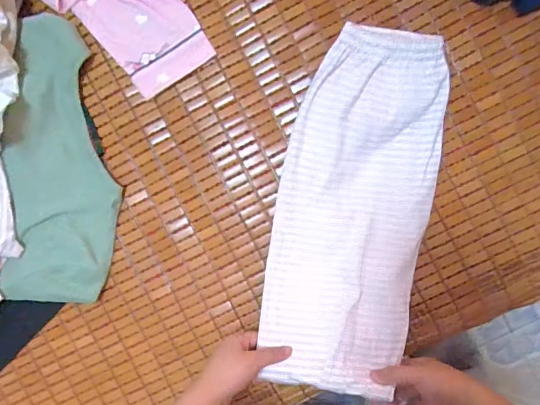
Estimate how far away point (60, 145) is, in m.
0.543
